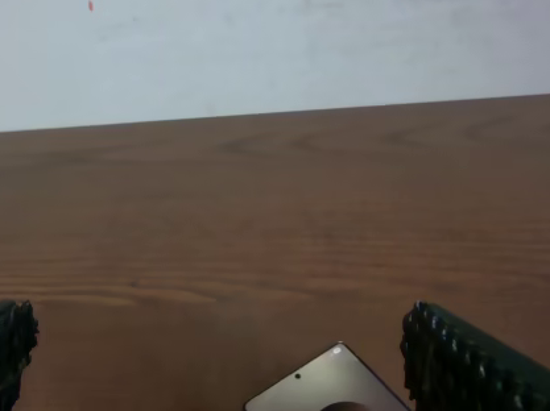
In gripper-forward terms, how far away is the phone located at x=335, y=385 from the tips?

9.6 centimeters

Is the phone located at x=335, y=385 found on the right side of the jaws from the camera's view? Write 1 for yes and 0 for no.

1

